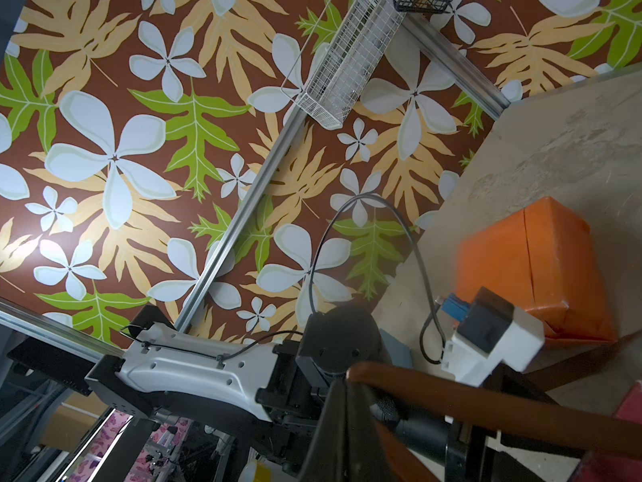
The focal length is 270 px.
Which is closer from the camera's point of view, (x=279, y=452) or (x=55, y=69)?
(x=279, y=452)

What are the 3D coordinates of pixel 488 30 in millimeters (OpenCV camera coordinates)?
(331, -385, 503)

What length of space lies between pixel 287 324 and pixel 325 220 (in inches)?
11.59

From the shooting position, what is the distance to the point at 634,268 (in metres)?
0.248

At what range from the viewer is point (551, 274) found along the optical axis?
245 mm

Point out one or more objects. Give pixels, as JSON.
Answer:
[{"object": "brown ribbon", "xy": [481, 400]}]

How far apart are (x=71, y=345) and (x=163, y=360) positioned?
58.8cm

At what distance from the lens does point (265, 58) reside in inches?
24.20

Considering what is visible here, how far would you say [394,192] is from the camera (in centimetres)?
70.6

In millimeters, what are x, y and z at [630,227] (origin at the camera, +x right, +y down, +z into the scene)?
(339, -13, 268)

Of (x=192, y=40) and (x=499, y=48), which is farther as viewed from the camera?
(x=192, y=40)

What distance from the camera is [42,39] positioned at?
23.04 inches

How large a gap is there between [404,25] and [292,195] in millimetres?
445

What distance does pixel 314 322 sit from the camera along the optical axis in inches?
9.39

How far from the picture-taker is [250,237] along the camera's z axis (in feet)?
2.314

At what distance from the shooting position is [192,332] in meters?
0.753

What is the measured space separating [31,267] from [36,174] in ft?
0.673

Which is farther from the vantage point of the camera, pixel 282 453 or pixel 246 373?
pixel 282 453
